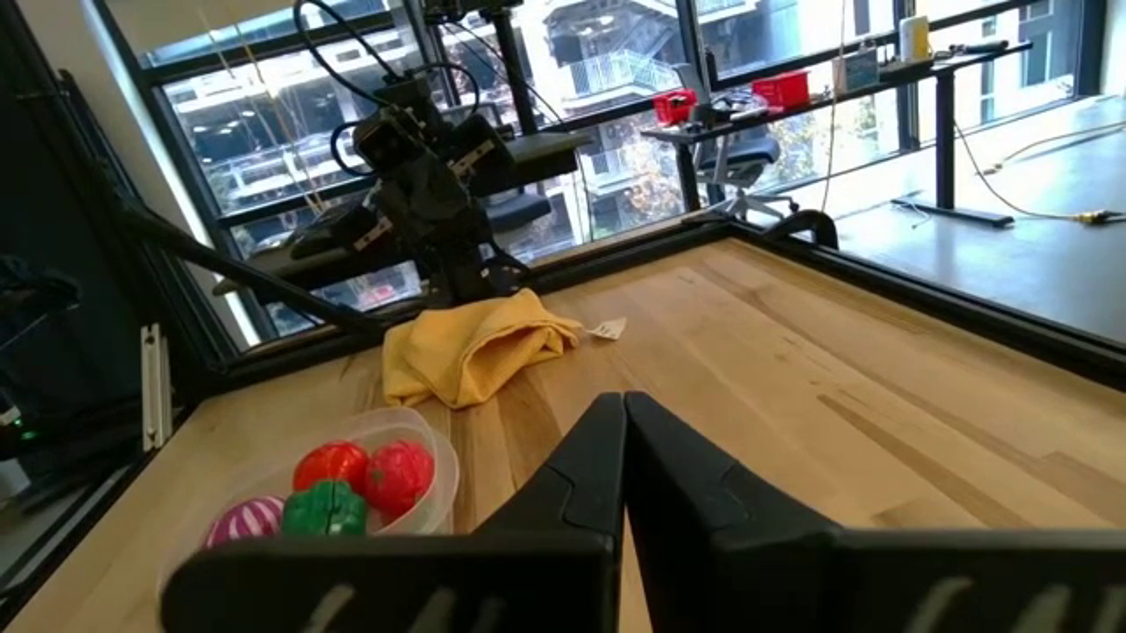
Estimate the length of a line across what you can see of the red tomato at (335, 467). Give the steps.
Real span: about 4.4 cm
Edges: (298, 466), (367, 468)
Apparent span = sqrt((367 - 298)^2 + (468 - 466)^2) = 69 px
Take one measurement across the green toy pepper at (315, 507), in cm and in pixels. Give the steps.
Real span: about 4.4 cm
Edges: (285, 507), (366, 507)
Apparent span = 366 - 285 = 81 px
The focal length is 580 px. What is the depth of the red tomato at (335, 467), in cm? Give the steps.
Distance = focal length * real span / apparent span = 580 * 4.4 / 69 = 37.0 cm
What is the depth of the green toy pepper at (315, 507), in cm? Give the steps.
Distance = focal length * real span / apparent span = 580 * 4.4 / 81 = 31.5 cm
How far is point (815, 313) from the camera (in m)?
0.532
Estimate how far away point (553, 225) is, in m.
3.417
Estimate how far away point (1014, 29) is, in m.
3.741
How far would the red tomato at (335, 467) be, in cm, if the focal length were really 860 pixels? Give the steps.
Distance = focal length * real span / apparent span = 860 * 4.4 / 69 = 54.8 cm
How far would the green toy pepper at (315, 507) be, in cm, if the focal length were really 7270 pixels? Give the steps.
Distance = focal length * real span / apparent span = 7270 * 4.4 / 81 = 394.9 cm
